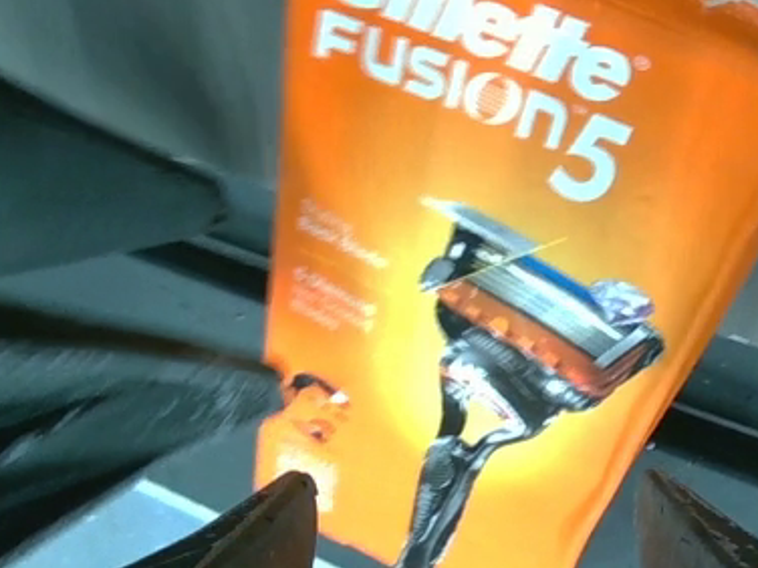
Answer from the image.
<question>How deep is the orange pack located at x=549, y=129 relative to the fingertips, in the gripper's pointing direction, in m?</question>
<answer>The forward offset of the orange pack located at x=549, y=129 from the gripper's fingertips along the approach axis is 0.047 m.</answer>
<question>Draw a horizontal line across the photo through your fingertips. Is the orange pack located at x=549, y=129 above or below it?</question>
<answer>The orange pack located at x=549, y=129 appears above the fingertips in the photo.</answer>
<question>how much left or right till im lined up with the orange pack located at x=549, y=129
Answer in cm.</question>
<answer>The lateral shift required before the jaws line up with the orange pack located at x=549, y=129 is 1.4 cm right.</answer>
